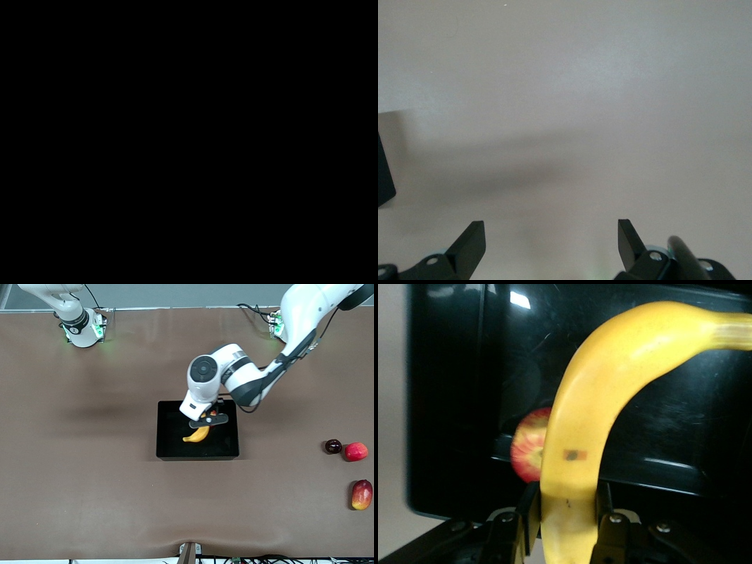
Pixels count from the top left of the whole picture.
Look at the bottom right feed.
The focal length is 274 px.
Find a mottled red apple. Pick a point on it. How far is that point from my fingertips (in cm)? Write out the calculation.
Where the fingertips would meet: pixel (567, 507), depth ~ 16.4 cm
Mottled red apple: pixel (530, 454), depth ~ 24.2 cm
Forward = object depth - fingertip depth = 24.2 - 16.4 = 7.8 cm
Right of the fingertips ~ -3.8 cm
Down from the fingertips ~ -1.8 cm
Distance = sqrt(forward**2 + right**2 + down**2) = sqrt(7.8**2 + (-3.8)**2 + (-1.8)**2) = 8.9 cm
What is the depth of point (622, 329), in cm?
12.6
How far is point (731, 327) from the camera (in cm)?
13.2
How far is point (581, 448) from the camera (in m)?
0.132
